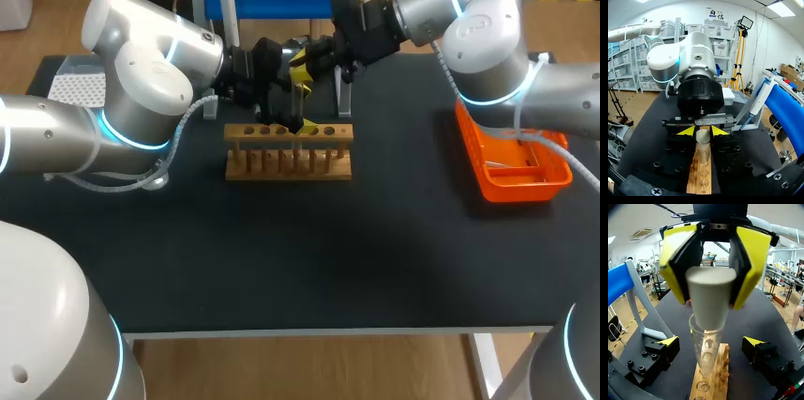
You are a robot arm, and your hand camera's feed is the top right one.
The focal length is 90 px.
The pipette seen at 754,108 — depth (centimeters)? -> ~23.0 cm.
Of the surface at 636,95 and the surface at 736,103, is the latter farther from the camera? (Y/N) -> N.
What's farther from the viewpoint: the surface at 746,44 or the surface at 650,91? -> The surface at 650,91.
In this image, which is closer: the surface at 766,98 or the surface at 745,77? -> The surface at 766,98.
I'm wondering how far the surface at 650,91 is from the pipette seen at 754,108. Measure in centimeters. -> ~255.3 cm.
